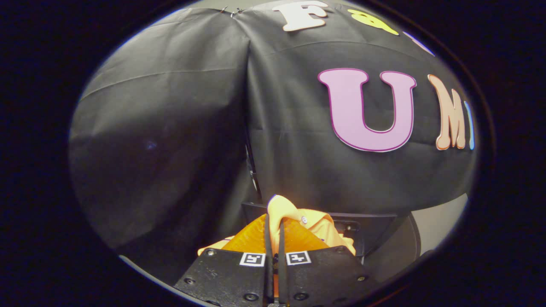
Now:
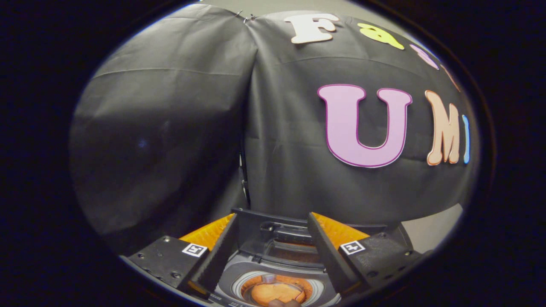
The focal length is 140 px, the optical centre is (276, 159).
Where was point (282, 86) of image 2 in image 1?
[280, 74]
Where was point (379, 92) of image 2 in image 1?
[382, 75]
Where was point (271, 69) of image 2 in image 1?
[266, 58]
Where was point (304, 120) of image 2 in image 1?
[307, 106]
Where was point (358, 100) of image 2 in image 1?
[361, 84]
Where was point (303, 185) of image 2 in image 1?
[313, 173]
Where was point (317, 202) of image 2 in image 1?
[326, 190]
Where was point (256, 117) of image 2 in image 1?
[257, 108]
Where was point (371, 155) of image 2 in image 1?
[380, 139]
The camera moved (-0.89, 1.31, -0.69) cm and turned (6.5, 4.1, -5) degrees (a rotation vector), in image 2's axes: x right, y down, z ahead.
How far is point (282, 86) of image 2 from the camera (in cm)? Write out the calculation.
Match in image 1: (280, 74)
Lens distortion: too large to triangulate
Estimated depth ≈ 41.1 cm
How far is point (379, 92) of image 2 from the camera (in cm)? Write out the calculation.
Match in image 1: (382, 75)
Lens distortion: too large to triangulate
Estimated depth ≈ 28.5 cm
